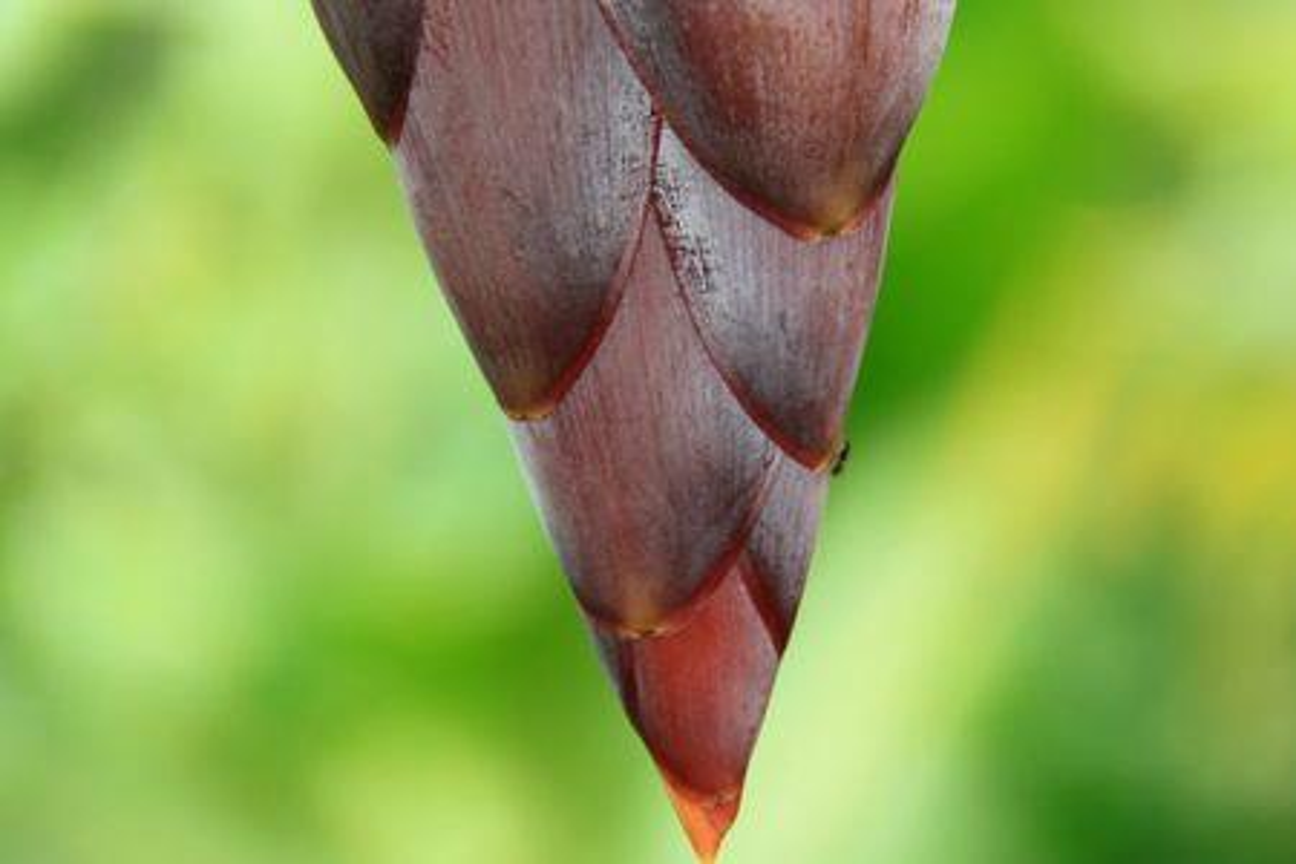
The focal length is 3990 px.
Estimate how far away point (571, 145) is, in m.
0.471
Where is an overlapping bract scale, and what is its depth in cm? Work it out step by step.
Pixel: (646, 462)
Opposite edges: (640, 632), (655, 223)
Span in pixels = sqrt((655 - 640)^2 + (632 - 223)^2) = 409 px
Real span: about 5.0 cm
Depth = focal length * real span / span in pixels = 3990 * 5.0 / 409 = 48.8 cm
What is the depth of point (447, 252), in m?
0.480
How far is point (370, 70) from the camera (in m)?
0.474
